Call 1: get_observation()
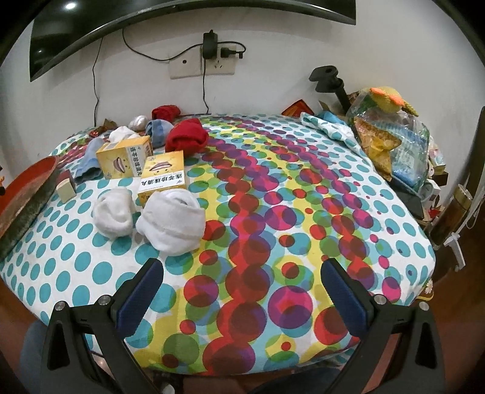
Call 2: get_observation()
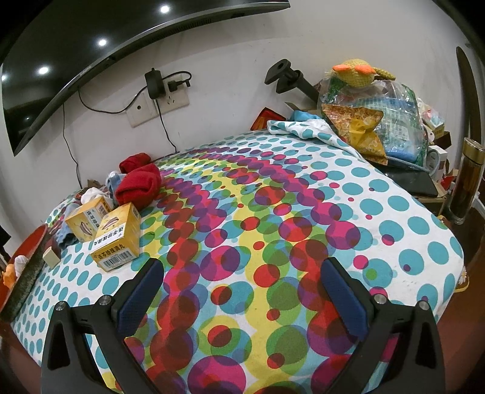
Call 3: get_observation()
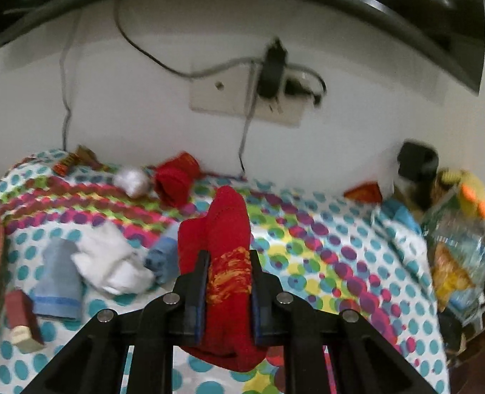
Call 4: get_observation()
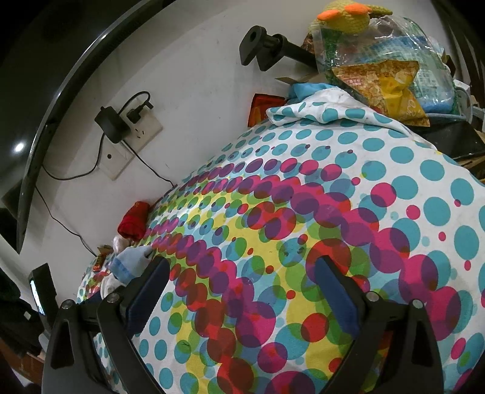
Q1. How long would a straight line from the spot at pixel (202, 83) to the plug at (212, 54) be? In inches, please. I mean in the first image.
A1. 3.8

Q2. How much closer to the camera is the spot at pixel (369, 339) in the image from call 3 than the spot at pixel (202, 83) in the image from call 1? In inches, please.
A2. 13.9

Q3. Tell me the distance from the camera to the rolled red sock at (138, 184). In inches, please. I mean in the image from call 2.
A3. 8.6

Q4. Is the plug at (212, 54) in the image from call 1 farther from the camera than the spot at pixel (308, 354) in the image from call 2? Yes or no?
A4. yes

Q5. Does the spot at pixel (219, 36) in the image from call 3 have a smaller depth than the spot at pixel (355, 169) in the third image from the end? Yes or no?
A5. no

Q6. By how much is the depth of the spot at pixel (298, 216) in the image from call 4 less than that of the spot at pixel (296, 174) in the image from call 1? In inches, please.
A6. 3.5

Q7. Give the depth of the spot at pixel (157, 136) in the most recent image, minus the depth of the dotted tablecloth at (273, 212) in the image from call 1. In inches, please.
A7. 5.4

